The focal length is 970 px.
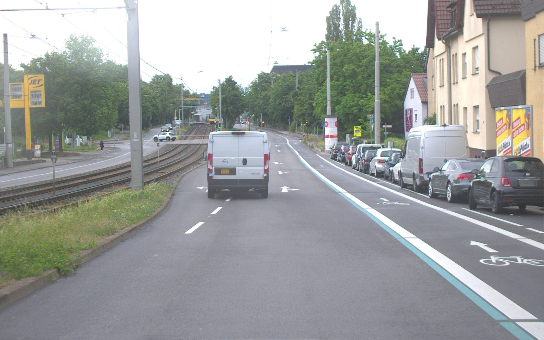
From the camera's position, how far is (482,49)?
5350 cm

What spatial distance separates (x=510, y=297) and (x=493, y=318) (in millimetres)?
1238

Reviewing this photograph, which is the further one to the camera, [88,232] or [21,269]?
[88,232]

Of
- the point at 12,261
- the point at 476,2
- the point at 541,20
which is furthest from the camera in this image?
the point at 476,2

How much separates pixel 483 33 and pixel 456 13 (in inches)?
451

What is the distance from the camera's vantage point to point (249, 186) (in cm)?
3095

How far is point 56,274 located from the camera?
11437 millimetres

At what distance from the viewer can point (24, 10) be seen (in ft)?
94.7

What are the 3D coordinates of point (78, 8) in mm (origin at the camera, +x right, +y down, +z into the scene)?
(-5717, -4663, 28916)

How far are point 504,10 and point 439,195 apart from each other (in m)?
19.5

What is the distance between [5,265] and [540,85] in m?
34.1

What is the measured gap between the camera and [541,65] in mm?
41268

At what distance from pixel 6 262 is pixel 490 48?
1700 inches

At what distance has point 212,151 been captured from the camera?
30.7 m

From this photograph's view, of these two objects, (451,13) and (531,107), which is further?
(451,13)

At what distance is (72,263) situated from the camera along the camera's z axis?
12150 mm

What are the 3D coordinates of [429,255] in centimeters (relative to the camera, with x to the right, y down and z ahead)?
(240, 133, 1466)

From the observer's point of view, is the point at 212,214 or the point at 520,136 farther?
the point at 520,136

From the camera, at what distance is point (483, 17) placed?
171ft

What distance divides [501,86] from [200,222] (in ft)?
101

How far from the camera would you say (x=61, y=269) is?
1179 centimetres

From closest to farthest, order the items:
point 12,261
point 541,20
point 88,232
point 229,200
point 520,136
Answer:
point 12,261 → point 88,232 → point 229,200 → point 541,20 → point 520,136

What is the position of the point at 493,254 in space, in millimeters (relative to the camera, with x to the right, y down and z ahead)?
(3409, 1325, 14807)
